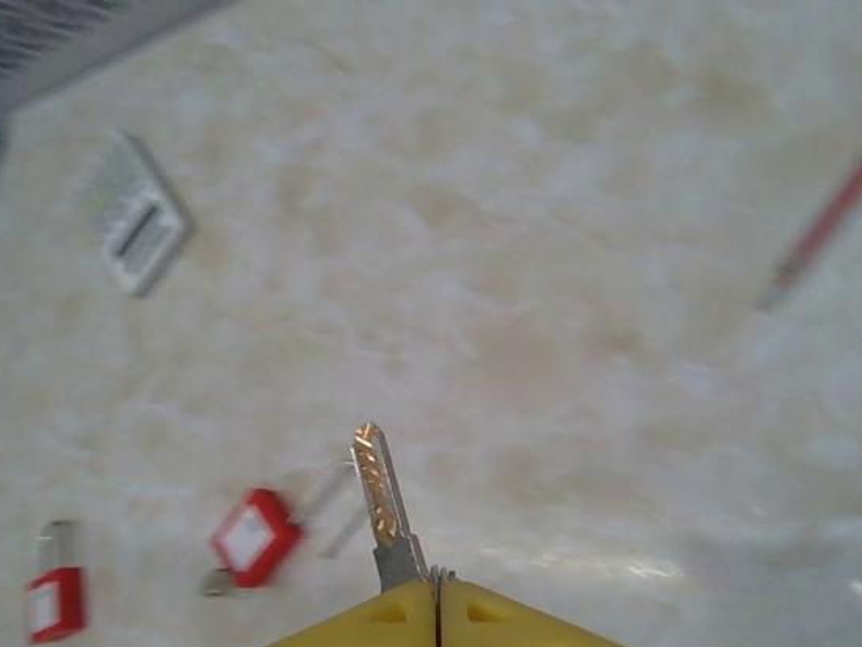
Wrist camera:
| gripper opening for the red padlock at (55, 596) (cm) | 4 |
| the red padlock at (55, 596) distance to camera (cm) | 44 |
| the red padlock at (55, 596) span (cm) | 9 |
